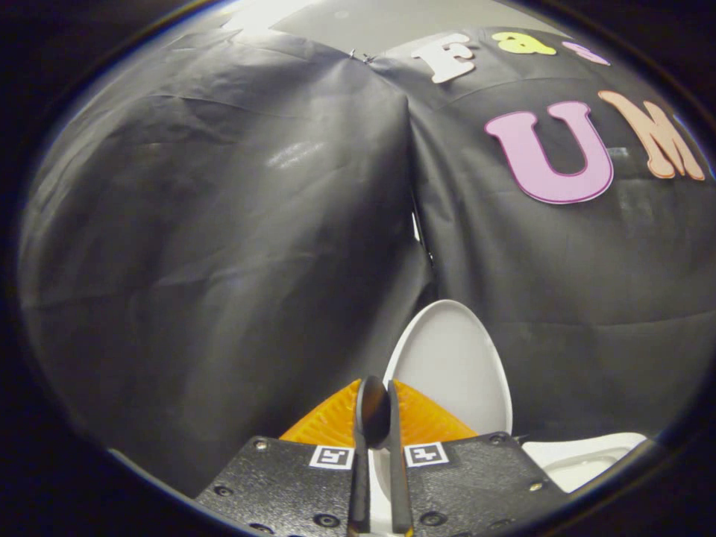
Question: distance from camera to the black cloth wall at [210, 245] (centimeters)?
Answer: 26.3

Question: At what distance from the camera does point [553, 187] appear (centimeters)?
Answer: 40.5

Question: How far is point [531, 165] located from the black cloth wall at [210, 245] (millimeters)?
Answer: 698

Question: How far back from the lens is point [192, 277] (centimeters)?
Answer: 23.9

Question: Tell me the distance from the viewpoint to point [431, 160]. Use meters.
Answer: 0.594

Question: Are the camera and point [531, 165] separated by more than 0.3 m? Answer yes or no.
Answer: yes

